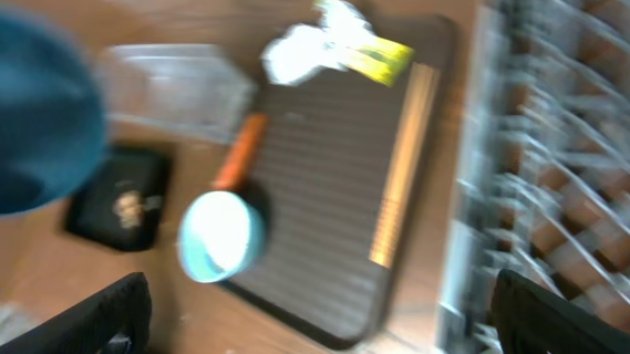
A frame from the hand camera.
- How far into the scene is point (256, 125), counting from the camera?
A. 1.122 metres
B. 0.542 metres
- B
- Checking: how far is point (388, 155) from my camera right now?
A. 0.424 metres
B. 0.211 metres
- A
- Give an estimate of the distance between point (256, 125) and point (275, 278).
A. 0.412 metres
B. 0.224 metres
- B
